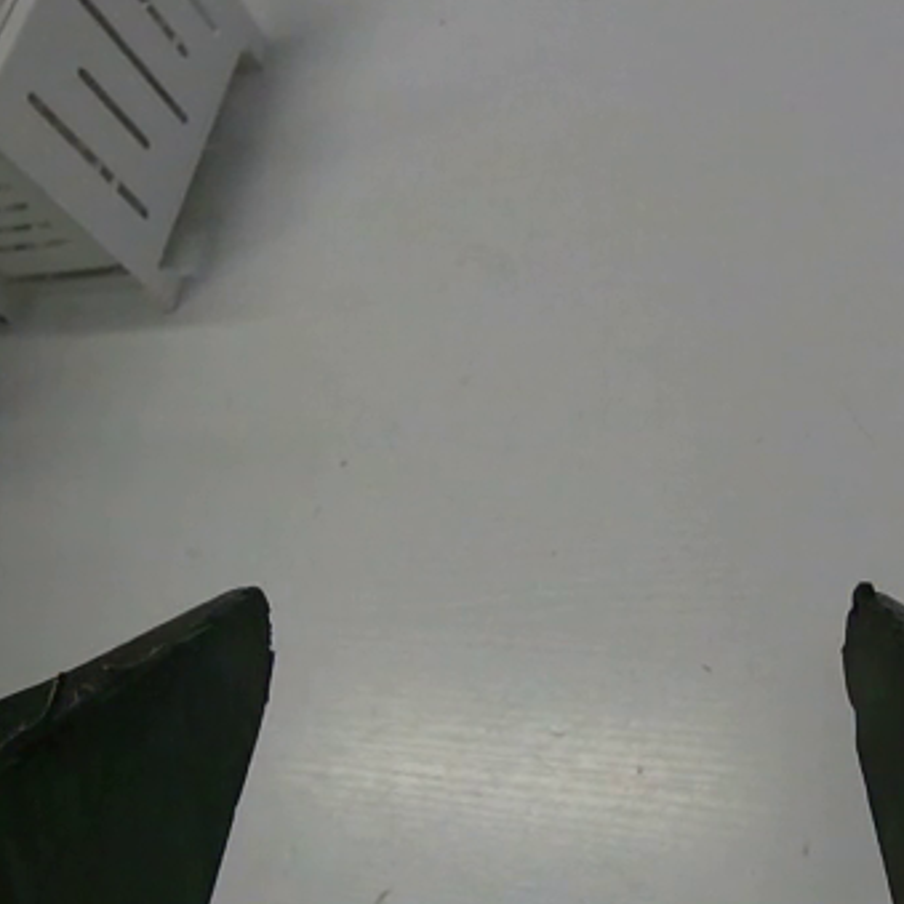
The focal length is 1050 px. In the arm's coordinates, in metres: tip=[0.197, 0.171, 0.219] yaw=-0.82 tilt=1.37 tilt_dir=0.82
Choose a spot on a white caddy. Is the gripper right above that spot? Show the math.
White caddy: pixel (22, 100)
Going straight down, the gripper lands at: (789, 848)
Offset right in the image ~ -0.277 m
Offset up in the image ~ 0.293 m
Image right, in the arm's axes = (cos(yaw), sin(yaw)) = (cos(-0.82), sin(-0.82)) = (0.682, -0.731)
Image up, in the arm's axes = (-sin(yaw), cos(yaw)) = (0.731, 0.682)
Move = offset right * image right + offset up * image up = -0.277 * (0.682, -0.731) + 0.293 * (0.731, 0.682) = (0.025, 0.402) m
New position = tip + move = (0.197, 0.171) + (0.025, 0.402) = (0.222, 0.573) m
Distance to move = sqrt(0.025**2 + 0.402**2) = 0.403 m
Lined up (within 0.02 m)? 0.403 >= 0.02, so no
